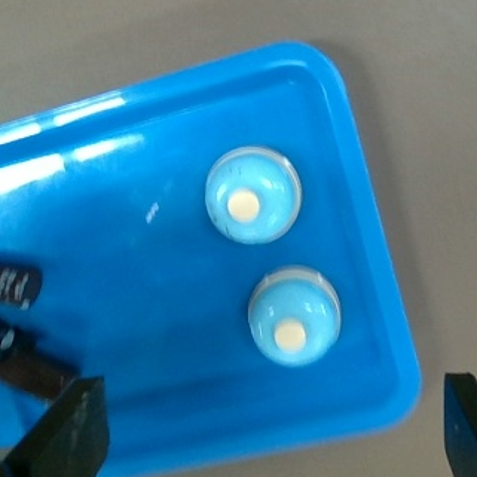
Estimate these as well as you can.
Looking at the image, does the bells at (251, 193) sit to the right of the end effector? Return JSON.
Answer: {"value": false}
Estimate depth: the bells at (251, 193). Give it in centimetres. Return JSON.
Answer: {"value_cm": 35}
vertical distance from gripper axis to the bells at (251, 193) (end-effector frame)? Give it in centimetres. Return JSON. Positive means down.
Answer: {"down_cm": -3}
